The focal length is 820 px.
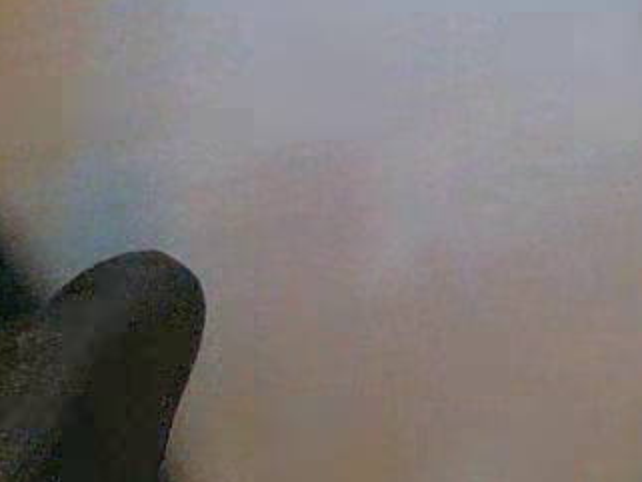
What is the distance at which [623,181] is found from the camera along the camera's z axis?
0.342 meters

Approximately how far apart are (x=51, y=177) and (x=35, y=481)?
29.7 cm

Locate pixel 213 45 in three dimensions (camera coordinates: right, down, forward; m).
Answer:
(-0.039, -0.072, 0.305)

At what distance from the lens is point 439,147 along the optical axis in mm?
335

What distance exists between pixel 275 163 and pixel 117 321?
0.862 ft

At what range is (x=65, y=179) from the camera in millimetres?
345

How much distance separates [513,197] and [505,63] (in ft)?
0.222

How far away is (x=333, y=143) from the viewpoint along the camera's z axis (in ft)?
1.097

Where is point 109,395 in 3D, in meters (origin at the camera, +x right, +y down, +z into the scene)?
(-0.019, 0.014, 0.075)

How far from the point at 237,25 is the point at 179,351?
0.223m

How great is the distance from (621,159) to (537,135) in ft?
0.129

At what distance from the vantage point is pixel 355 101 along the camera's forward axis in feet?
1.051

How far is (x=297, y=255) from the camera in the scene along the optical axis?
37.6 centimetres

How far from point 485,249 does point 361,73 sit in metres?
0.109

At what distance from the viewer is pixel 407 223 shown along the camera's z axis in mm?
362

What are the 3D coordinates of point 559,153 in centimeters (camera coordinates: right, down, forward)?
(10.0, -3.7, 33.4)

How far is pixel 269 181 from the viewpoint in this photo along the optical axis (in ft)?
1.140

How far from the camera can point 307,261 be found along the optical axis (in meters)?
0.379
